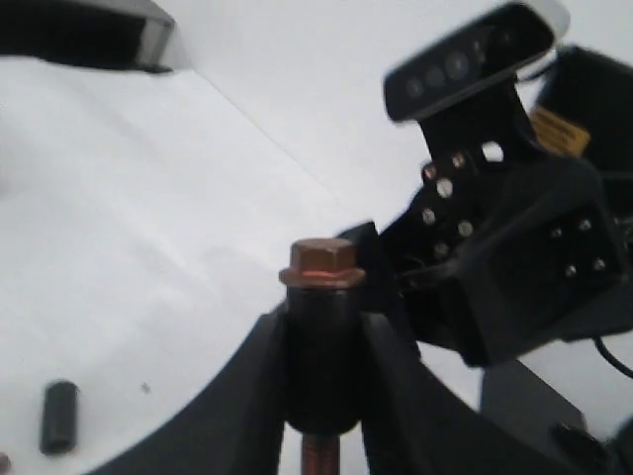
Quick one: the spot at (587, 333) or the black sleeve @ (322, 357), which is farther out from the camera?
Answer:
the spot at (587, 333)
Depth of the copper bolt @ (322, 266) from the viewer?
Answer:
around 10.8 cm
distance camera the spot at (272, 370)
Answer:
around 9.1 cm
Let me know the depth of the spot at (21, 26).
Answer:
around 56.8 cm
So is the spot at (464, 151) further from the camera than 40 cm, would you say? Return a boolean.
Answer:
false
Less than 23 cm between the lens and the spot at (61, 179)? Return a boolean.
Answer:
false
